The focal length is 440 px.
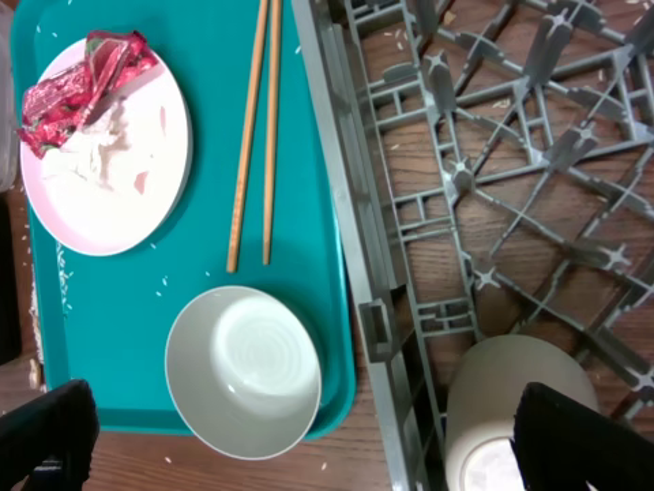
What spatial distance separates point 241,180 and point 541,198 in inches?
8.17

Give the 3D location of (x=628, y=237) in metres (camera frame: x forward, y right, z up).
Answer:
(0.263, 0.174, 0.004)

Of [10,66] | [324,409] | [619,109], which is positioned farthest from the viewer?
[10,66]

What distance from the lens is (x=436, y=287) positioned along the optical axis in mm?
299

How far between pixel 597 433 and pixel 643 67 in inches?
9.95

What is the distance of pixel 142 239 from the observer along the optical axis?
13.93 inches

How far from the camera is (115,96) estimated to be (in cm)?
35.9

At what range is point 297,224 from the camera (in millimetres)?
329

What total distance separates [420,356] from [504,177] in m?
0.126

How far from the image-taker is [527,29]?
0.901ft

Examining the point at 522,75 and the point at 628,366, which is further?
the point at 522,75

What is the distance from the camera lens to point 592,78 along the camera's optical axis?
0.860 ft

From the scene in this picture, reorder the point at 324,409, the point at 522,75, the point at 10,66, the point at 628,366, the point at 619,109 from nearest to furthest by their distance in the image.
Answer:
the point at 628,366, the point at 619,109, the point at 522,75, the point at 324,409, the point at 10,66

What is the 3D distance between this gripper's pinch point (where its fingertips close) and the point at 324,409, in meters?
0.243

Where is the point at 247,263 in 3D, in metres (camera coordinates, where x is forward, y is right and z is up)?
(0.343, -0.063, -0.014)

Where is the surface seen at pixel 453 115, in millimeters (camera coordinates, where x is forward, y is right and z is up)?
(288, 81, 84)

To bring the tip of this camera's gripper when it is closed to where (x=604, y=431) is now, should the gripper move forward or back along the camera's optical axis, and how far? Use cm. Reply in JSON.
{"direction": "back", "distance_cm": 2.2}

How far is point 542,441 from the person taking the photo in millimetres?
87

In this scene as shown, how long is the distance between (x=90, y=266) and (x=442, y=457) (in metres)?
0.333

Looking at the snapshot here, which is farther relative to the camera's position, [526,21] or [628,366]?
[526,21]

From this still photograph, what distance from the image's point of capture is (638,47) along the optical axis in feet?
0.804

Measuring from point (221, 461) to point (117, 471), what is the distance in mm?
116

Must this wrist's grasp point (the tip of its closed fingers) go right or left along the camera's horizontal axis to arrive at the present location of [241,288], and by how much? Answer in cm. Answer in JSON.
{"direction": "left", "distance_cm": 5.4}

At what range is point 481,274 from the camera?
11.23 inches

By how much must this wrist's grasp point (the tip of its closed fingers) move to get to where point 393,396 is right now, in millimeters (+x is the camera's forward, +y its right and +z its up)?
(119, 37, -38)

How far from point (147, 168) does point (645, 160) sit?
34.5 cm

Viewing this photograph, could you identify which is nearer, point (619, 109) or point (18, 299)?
point (619, 109)
